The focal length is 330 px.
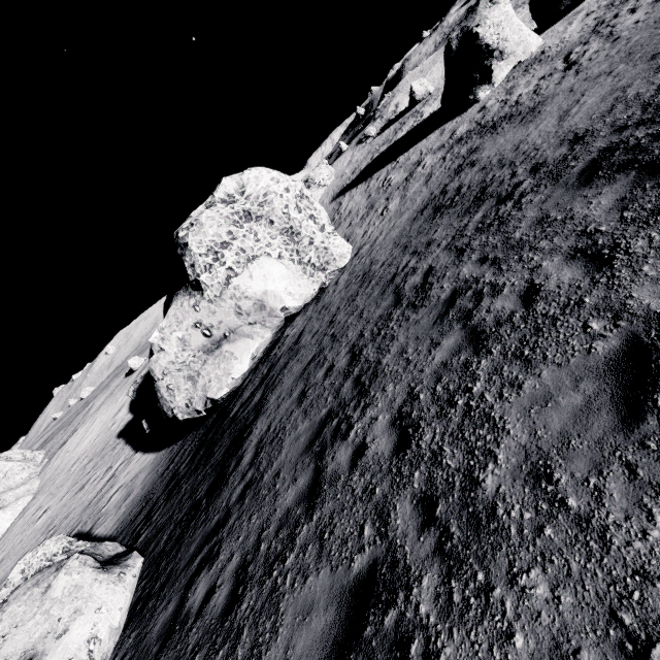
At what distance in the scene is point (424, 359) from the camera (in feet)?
21.7

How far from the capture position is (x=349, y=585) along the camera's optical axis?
4215mm

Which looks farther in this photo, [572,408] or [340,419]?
[340,419]

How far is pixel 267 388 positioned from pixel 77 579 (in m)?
7.64

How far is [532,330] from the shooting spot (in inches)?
198

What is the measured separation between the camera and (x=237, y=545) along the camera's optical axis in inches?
273

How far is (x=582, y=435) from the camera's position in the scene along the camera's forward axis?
3.44m

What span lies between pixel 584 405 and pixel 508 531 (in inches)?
62.9

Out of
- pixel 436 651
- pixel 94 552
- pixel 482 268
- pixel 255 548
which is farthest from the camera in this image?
pixel 94 552

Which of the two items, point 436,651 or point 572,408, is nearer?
point 436,651

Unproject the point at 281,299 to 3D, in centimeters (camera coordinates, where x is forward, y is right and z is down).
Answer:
(1536, -228, -142)

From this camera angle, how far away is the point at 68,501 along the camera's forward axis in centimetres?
3070

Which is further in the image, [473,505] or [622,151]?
[622,151]

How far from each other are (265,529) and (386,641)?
3.72 meters

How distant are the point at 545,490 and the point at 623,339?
6.70 ft

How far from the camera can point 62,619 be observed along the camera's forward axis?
7.57m

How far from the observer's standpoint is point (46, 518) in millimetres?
31062

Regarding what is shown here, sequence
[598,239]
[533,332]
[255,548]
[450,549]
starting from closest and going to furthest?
[450,549], [533,332], [598,239], [255,548]

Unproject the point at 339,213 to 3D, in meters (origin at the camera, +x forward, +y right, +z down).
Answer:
(29.22, 0.87, -10.27)

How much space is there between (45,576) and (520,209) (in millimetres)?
15829

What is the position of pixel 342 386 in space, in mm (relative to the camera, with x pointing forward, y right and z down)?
(8539, 334, 1454)

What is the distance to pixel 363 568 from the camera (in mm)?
4234

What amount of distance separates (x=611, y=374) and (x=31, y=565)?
14579 millimetres
